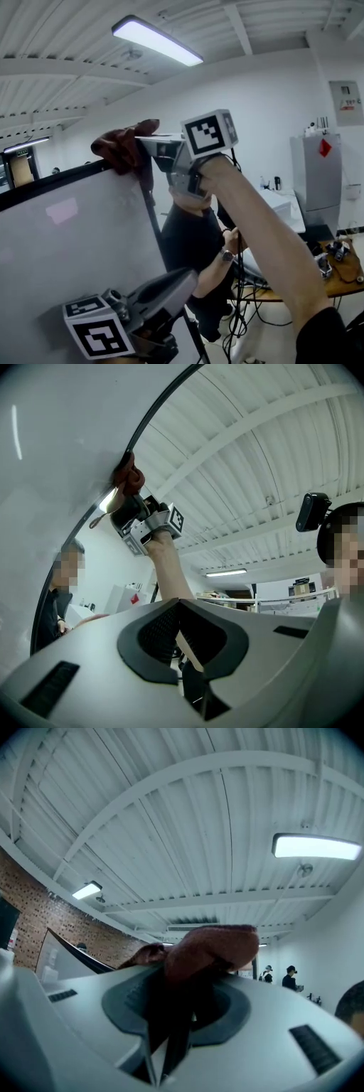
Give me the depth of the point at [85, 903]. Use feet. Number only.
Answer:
8.0
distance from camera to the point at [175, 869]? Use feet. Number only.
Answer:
4.8
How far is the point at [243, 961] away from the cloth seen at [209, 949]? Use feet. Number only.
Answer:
0.1
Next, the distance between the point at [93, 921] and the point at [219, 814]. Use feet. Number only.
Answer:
12.3
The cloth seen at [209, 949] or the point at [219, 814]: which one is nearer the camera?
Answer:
cloth seen at [209, 949]
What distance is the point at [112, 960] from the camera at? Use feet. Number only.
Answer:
10.1
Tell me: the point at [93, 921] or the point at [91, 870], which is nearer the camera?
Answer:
point at [91, 870]
